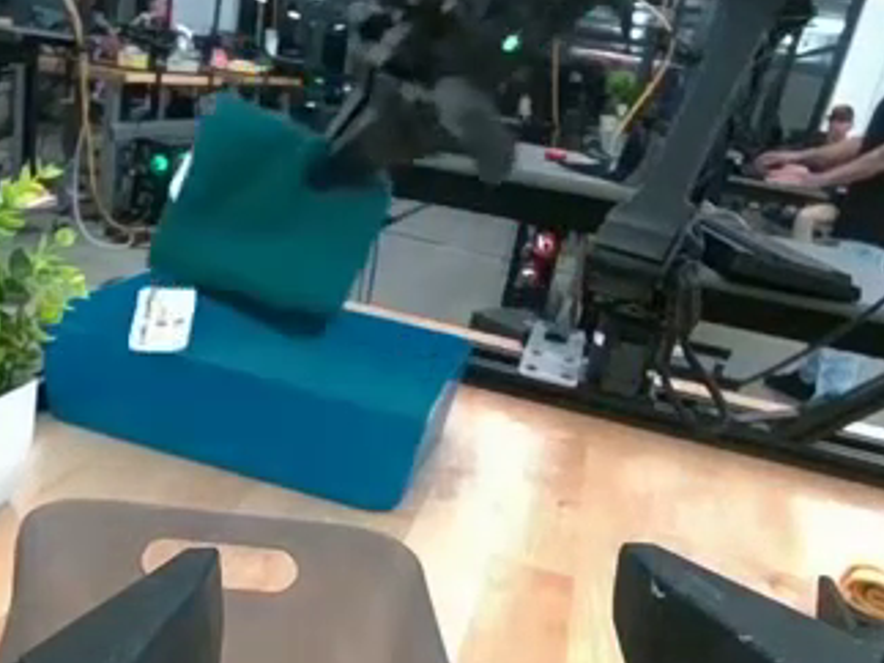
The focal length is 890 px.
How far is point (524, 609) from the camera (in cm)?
45.1
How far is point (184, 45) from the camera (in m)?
4.476
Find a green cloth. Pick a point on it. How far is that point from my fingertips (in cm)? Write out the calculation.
Where the fingertips would meet: at (414, 575), depth ≈ 11.0 cm
Green cloth: at (266, 236), depth ≈ 57.4 cm
Ahead = object depth − fingertip depth = 57.4 − 11.0 = 46.4 cm
Right of the fingertips ≈ -5.2 cm
Down from the fingertips ≈ -13.8 cm
Straight-line distance = √(ahead² + right² + down²) = √(46.4² + (-5.2)² + (-13.8)²) = 48.7 cm
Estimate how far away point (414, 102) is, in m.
0.496
